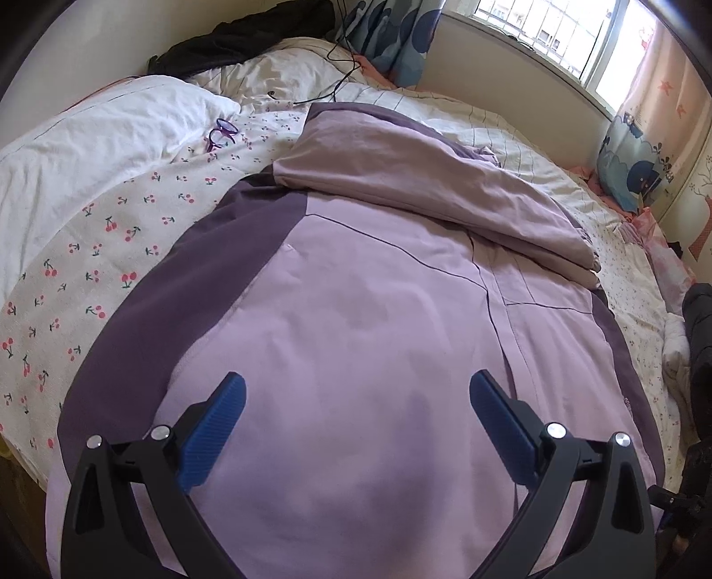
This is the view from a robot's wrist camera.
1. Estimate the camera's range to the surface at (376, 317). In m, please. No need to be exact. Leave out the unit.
0.16
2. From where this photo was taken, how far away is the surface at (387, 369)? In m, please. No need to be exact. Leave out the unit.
0.14
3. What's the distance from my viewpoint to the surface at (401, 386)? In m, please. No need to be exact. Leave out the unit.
0.14
